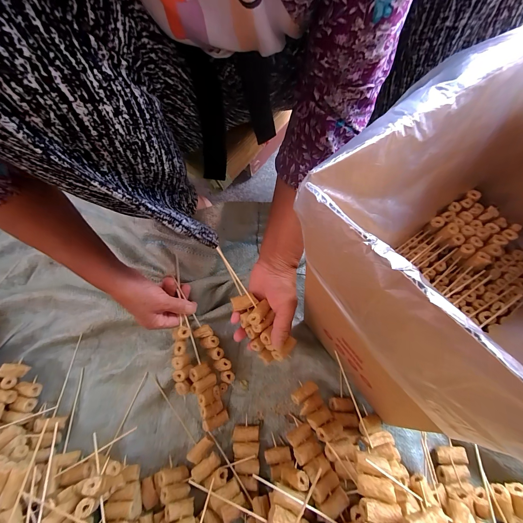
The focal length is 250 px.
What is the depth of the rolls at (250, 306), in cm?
38.1
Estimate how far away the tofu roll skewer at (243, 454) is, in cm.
37.6
